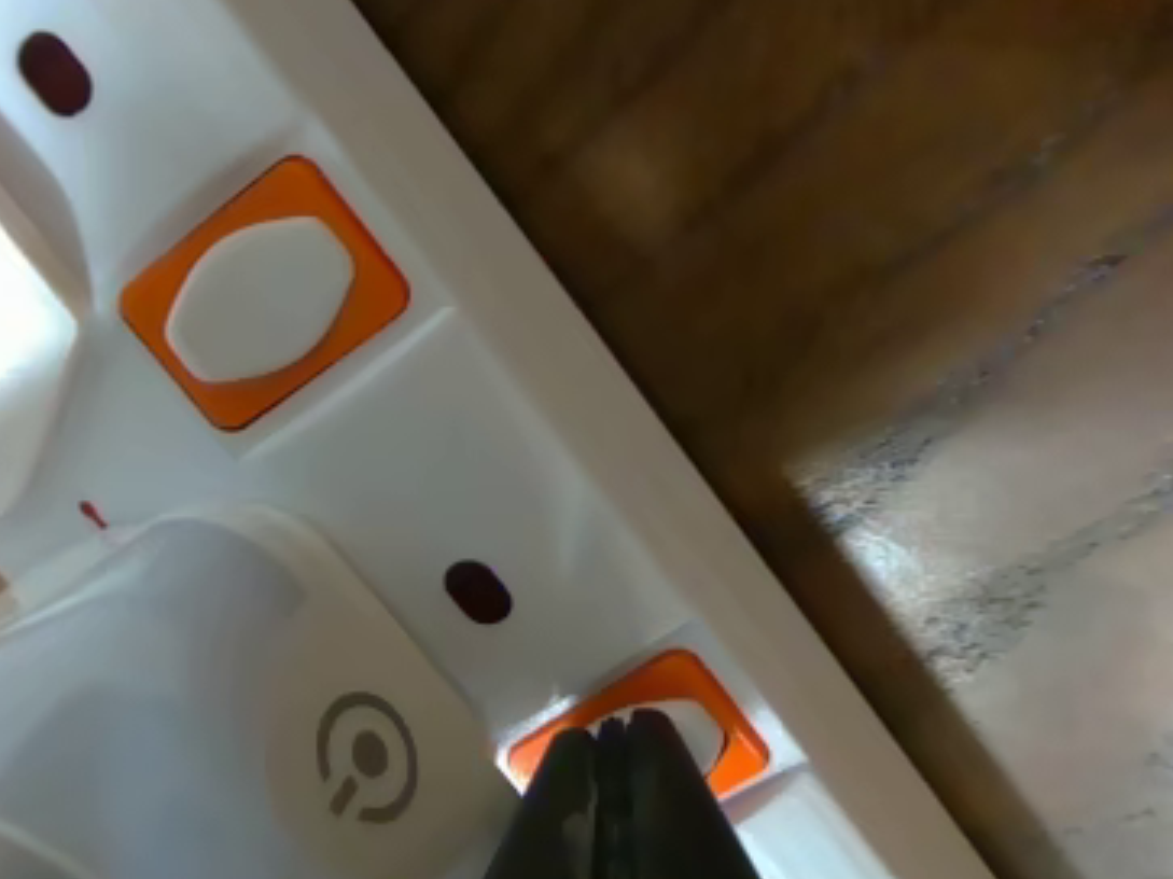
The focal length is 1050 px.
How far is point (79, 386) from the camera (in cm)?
9.4
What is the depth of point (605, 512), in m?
0.09
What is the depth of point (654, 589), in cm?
9.3
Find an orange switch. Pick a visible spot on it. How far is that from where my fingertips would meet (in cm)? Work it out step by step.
Where the fingertips would meet: pixel (562, 801), depth ≈ 9.5 cm
Orange switch: pixel (276, 289), depth ≈ 8.7 cm
Forward = object depth − fingertip depth = 8.7 − 9.5 = -0.8 cm
Right of the fingertips ≈ -2.4 cm
Down from the fingertips ≈ -4.5 cm
Straight-line distance = √(forward² + right² + down²) = √((-0.8)² + (-2.4)² + (-4.5)²) = 5.2 cm
